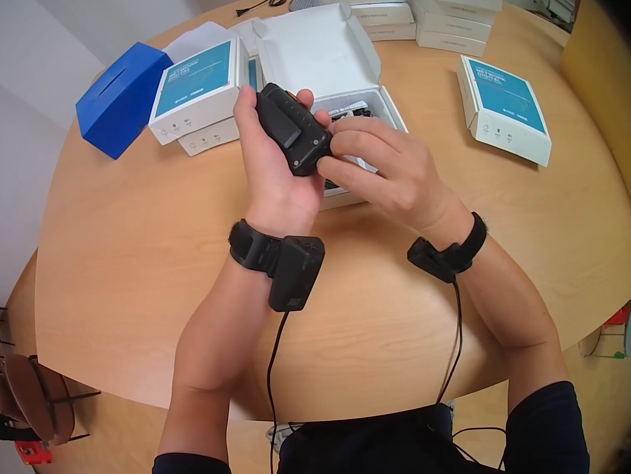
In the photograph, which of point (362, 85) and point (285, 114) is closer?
point (285, 114)

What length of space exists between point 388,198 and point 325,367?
0.244 metres

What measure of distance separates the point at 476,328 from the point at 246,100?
15.89 inches

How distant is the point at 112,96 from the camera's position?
374 mm

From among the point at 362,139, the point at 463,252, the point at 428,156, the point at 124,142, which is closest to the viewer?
the point at 362,139

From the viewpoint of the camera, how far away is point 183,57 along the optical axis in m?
0.502

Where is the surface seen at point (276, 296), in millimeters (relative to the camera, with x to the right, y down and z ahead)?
(-33, 50, 216)

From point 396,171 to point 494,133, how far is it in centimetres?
30.5

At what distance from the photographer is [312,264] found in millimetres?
196

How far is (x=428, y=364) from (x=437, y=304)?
84 millimetres

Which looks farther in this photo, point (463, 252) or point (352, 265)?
point (352, 265)

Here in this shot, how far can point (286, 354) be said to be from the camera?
13.07 inches

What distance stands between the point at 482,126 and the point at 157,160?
2.012ft

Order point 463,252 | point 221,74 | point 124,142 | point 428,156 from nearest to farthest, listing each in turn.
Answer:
point 428,156 → point 463,252 → point 221,74 → point 124,142

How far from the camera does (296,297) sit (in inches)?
8.46

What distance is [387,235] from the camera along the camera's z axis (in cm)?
35.2

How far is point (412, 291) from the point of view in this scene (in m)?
0.331

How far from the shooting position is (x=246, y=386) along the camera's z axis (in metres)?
0.319

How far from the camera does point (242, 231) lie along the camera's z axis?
222 mm

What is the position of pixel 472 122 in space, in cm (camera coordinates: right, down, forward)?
(27.6, -19.6, 35.4)

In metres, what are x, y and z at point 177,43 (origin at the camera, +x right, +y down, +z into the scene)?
(-0.411, -0.632, 0.567)

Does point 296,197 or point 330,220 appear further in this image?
point 330,220

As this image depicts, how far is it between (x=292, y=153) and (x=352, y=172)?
6.4cm
